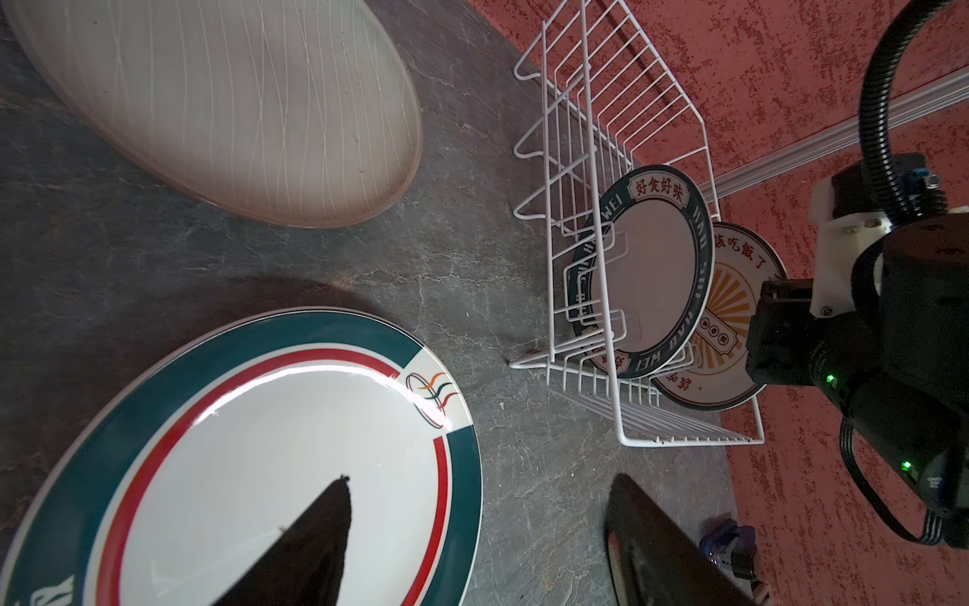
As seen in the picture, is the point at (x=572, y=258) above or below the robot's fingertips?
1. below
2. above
2.

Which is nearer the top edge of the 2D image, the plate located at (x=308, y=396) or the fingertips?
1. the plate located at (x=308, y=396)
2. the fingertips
1.

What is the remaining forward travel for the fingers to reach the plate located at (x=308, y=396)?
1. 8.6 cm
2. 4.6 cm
1.

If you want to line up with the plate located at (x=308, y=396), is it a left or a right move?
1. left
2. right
1.

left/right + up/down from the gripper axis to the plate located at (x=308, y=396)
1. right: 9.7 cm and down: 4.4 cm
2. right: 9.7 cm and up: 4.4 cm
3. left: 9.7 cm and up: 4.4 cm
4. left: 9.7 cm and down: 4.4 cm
4.

